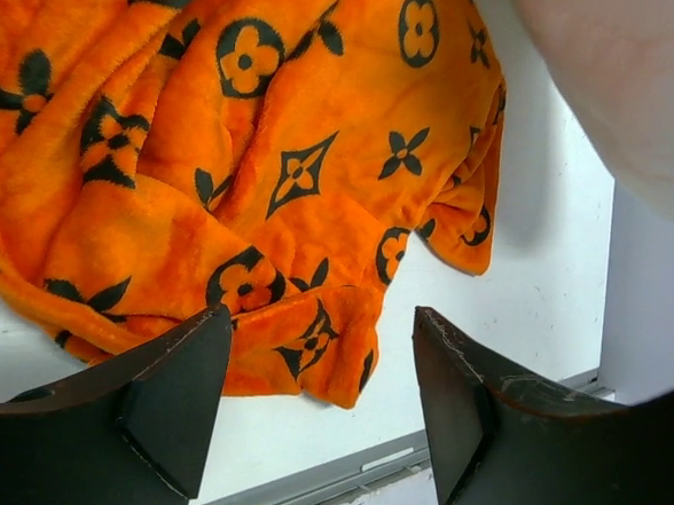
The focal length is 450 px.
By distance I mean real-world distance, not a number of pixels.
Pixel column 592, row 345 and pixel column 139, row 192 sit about 74.2 cm from each other.
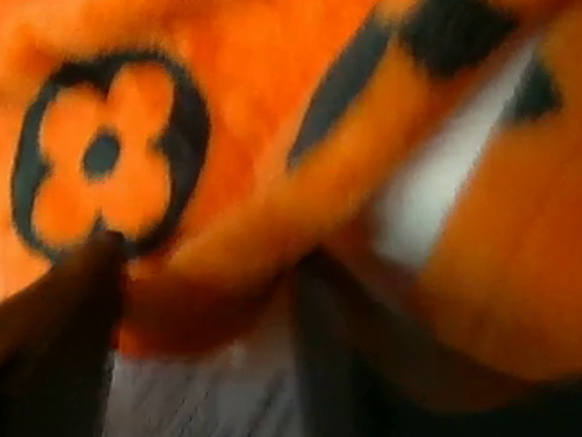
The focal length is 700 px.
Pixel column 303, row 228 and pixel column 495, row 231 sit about 2.9 cm from each other.
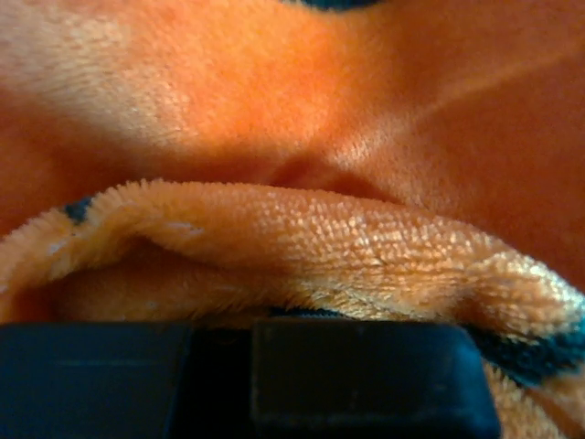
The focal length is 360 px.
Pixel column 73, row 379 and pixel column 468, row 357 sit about 3.5 cm from each other.
